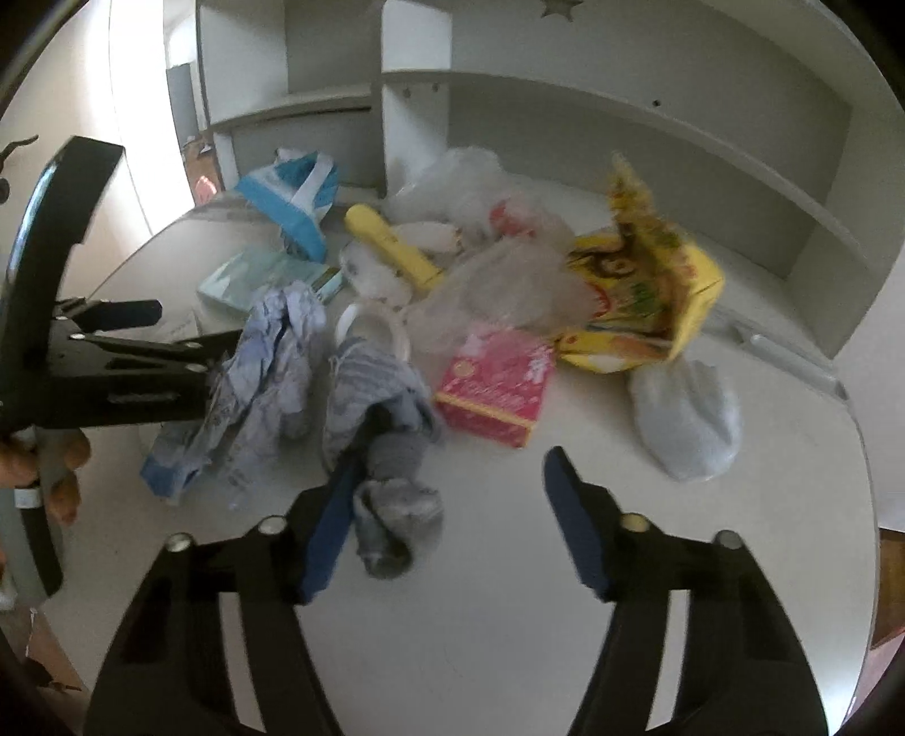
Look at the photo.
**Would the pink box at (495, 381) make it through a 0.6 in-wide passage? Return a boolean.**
false

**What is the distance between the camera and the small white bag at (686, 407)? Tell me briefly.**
I'd estimate 4.2 in.

